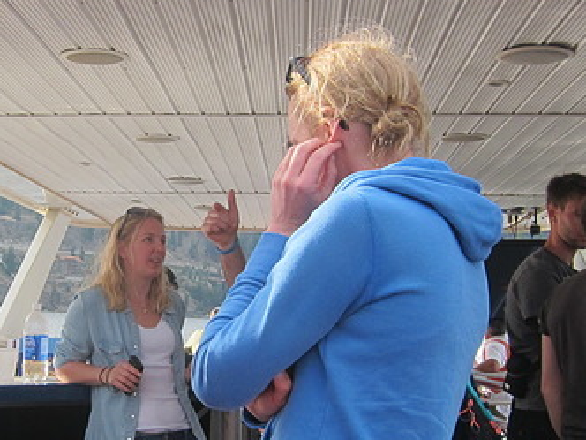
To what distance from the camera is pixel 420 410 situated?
1.57m

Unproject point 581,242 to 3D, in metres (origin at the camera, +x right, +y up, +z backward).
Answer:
(1.07, -0.09, -4.12)

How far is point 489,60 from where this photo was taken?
4203 millimetres

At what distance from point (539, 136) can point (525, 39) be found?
6.17 feet

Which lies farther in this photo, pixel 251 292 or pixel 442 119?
pixel 442 119

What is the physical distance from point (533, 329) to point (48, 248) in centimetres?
606

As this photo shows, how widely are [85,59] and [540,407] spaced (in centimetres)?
218

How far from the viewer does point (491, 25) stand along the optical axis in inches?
147

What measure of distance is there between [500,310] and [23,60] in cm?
557

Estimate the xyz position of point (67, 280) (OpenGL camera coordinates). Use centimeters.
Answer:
(-271, -72, -1232)

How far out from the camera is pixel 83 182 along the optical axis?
290 inches

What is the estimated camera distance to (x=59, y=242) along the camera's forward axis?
9435mm

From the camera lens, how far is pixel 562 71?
4406 millimetres

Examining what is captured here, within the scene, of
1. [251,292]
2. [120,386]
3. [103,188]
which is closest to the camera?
[251,292]

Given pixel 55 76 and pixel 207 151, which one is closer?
pixel 55 76

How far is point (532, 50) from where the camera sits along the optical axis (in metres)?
4.04

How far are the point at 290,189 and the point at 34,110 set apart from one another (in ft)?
11.3

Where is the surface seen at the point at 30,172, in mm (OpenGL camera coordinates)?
(-1749, 323, -6800)

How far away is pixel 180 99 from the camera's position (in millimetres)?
4786

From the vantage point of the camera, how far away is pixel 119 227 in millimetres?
3918

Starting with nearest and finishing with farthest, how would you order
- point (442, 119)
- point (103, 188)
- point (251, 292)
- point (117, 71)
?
point (251, 292), point (117, 71), point (442, 119), point (103, 188)

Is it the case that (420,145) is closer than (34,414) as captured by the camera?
Yes

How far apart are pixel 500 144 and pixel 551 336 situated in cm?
238
